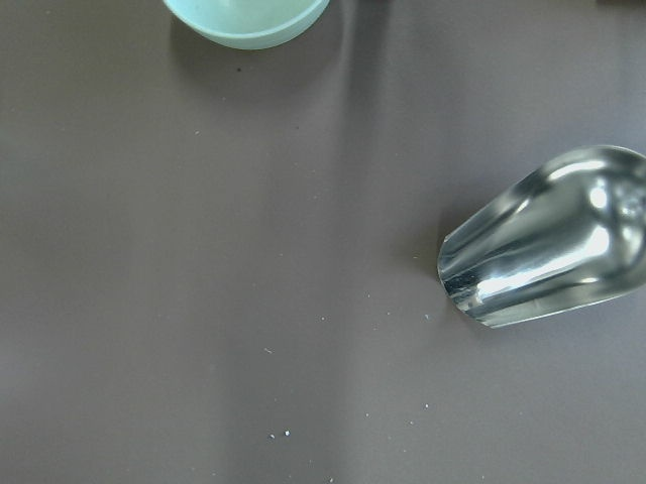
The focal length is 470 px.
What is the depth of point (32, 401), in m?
0.357
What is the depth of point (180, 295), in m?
0.353
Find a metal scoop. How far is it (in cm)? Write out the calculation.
Position in the image: (551, 237)
Opposite edges: (530, 173), (566, 311)
Apparent span = sqrt((566 - 530)**2 + (311 - 173)**2) = 143 px
Real span ~ 9.4 cm
Distance = focal length * real span / apparent span = 470 * 9.4 / 143 = 30.9 cm
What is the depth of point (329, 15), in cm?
35.8
